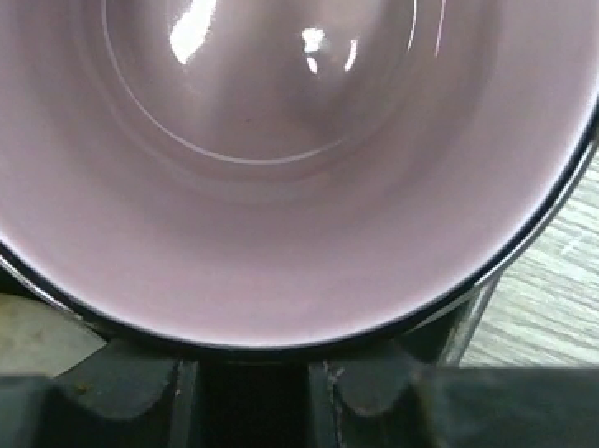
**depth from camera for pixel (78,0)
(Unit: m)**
0.114 meters

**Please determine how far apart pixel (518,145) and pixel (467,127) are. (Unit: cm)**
1.5 centimeters

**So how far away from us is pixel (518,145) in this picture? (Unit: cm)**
9.0 centimeters

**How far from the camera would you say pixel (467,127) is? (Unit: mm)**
104 millimeters

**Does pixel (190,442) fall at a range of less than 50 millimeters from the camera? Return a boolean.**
False

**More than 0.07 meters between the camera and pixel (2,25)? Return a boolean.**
True

